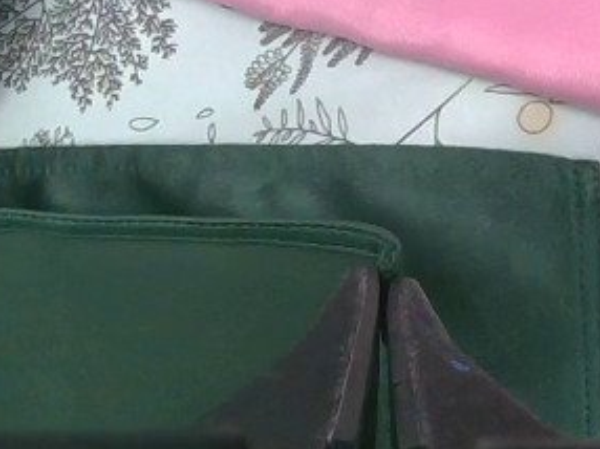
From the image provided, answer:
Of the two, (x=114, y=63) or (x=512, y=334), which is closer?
(x=512, y=334)

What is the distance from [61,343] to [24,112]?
0.065 m

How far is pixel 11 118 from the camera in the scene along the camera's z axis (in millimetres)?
238

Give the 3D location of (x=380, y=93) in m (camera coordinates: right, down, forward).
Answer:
(0.021, -0.034, 0.209)

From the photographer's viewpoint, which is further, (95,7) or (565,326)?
(95,7)

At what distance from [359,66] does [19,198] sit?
103 millimetres

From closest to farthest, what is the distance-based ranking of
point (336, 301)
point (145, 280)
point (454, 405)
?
point (454, 405)
point (336, 301)
point (145, 280)

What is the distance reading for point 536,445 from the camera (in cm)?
3.3

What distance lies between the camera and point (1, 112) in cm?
23.9

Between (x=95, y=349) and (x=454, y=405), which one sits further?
(x=95, y=349)

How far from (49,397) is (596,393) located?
147 millimetres

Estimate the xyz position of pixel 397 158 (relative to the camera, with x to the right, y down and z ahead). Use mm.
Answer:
(25, -17, 208)

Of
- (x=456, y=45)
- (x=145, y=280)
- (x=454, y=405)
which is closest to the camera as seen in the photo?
(x=454, y=405)

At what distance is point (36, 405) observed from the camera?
0.238 metres

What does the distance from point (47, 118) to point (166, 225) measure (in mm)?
48

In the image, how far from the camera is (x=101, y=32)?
0.750 ft

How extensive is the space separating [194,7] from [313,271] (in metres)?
0.077

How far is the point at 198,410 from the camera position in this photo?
22.4 centimetres

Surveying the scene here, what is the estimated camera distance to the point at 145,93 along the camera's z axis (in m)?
0.227

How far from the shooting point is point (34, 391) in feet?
0.781

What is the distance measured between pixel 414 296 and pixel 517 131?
88 millimetres

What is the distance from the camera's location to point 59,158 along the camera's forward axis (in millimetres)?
234

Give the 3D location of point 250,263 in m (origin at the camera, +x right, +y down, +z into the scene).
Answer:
(-0.012, 0.010, 0.216)
